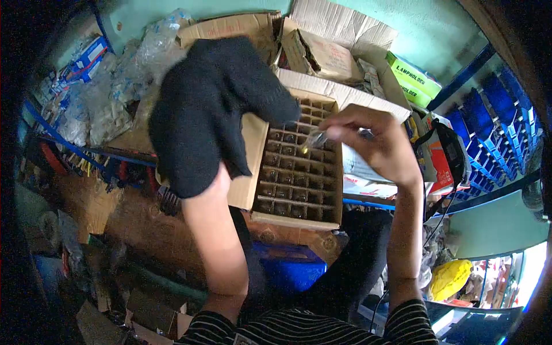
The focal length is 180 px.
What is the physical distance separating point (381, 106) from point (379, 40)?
295mm

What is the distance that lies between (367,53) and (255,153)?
522mm

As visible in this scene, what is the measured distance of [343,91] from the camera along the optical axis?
1.071 ft

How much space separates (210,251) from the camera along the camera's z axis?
189 mm

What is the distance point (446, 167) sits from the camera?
0.362 metres

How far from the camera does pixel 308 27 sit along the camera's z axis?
0.401m

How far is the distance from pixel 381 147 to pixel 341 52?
37.0 centimetres

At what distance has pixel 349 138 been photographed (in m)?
0.198

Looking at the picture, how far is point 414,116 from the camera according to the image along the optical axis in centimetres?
46.5

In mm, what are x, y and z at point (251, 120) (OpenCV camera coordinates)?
(-56, -93, 277)

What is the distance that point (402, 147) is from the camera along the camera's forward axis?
0.576 feet

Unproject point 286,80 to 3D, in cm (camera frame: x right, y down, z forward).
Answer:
(0.1, -20.2, 32.9)

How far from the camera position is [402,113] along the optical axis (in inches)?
13.30

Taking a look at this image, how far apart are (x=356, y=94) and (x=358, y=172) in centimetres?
16.8

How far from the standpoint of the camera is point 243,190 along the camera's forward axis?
242mm

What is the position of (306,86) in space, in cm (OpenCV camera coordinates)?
(4.5, -19.0, 33.5)
